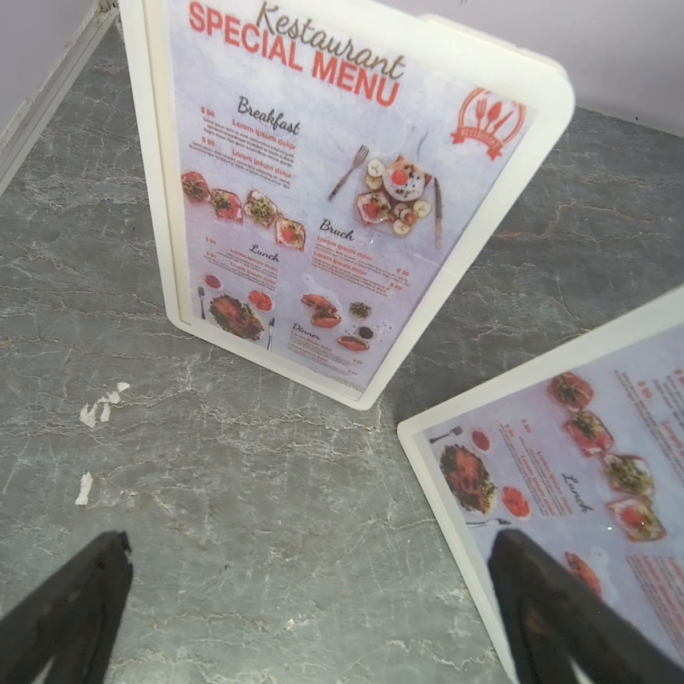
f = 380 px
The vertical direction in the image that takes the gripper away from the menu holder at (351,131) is down.
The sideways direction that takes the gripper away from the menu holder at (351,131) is left.
